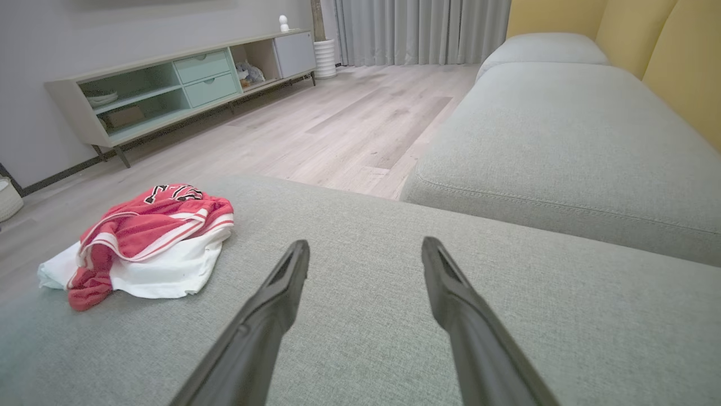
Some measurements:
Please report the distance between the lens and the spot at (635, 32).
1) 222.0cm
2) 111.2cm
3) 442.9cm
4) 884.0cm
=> 2) 111.2cm
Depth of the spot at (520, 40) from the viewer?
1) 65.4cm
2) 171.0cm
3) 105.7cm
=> 2) 171.0cm
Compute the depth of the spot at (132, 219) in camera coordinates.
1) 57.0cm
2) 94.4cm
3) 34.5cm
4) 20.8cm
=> 3) 34.5cm
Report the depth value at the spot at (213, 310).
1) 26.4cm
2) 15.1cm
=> 1) 26.4cm
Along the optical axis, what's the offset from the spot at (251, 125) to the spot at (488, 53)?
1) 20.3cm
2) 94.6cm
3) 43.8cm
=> 2) 94.6cm
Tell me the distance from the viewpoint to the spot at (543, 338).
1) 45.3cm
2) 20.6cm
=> 2) 20.6cm
